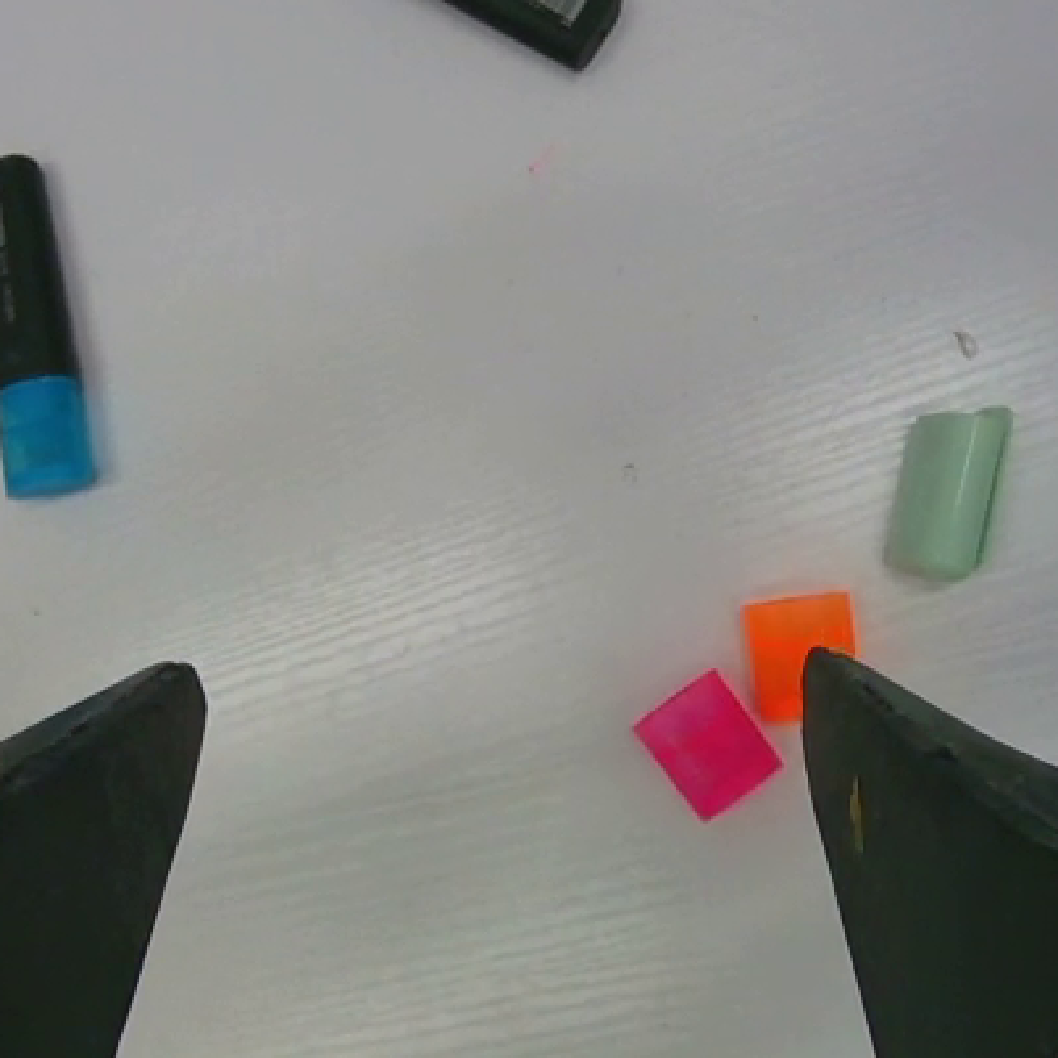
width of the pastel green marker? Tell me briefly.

From the image, the width of the pastel green marker is estimated at 2.2 cm.

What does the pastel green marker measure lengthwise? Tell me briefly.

The physical length of the pastel green marker comes to roughly 4.0 cm.

